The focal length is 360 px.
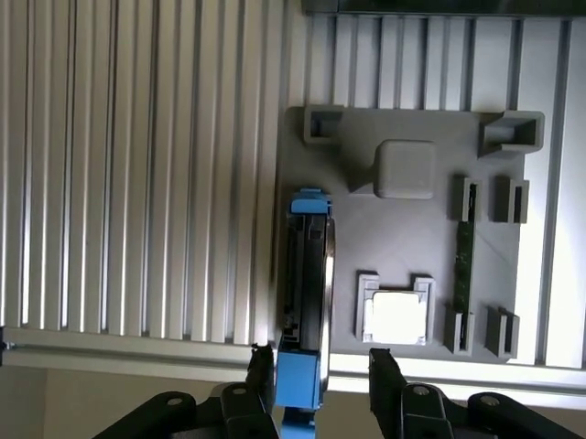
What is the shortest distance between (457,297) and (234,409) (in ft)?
0.859

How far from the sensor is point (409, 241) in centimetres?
31.0

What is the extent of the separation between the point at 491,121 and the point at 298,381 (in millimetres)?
248

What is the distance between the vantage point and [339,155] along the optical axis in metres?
0.313

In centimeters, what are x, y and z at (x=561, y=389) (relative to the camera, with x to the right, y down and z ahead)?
(23.9, 14.7, 31.7)

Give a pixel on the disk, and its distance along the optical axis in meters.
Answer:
[307, 274], 0.169 meters

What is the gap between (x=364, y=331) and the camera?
0.996ft

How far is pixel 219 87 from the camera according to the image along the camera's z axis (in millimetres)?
325

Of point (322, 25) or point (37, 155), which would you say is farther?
point (37, 155)

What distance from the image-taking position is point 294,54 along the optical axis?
1.049ft

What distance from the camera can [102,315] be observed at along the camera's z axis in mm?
344

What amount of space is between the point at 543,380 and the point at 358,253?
0.200 meters

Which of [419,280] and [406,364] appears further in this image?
[406,364]

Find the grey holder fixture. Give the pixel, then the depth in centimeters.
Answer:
[394,238], 31.1 centimeters

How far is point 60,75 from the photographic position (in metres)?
0.333

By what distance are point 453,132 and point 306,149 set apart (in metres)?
0.127

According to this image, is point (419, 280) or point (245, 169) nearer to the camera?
point (419, 280)

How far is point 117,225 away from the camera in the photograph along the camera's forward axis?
13.25 inches

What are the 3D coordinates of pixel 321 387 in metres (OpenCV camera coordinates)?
(0.014, 0.079, 0.173)
